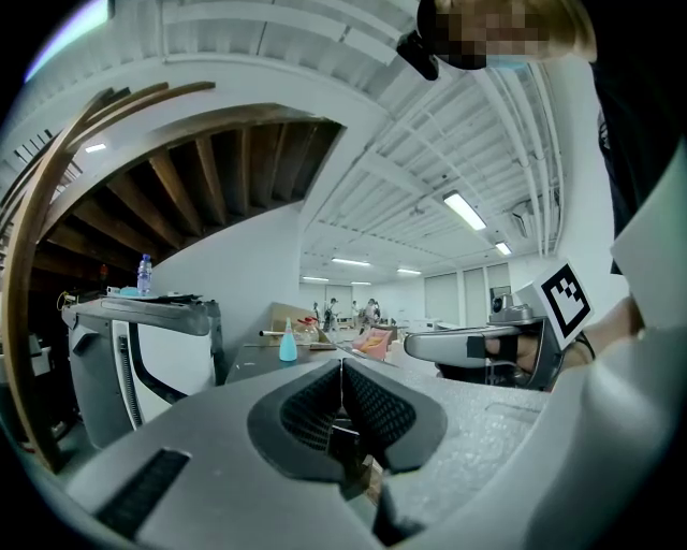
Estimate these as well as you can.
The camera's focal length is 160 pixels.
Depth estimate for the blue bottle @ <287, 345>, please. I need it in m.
About 0.71 metres

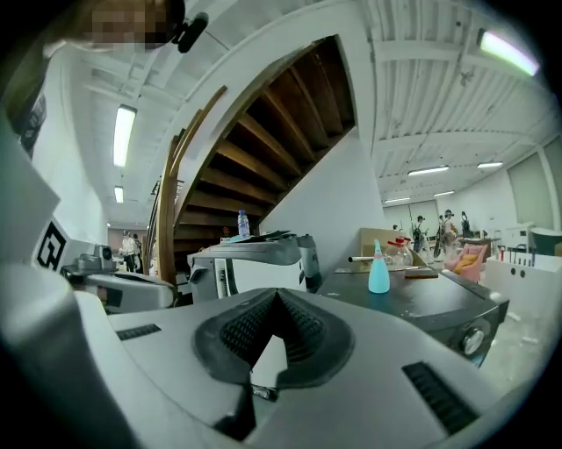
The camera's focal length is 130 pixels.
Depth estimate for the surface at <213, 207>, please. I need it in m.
About 1.33 metres

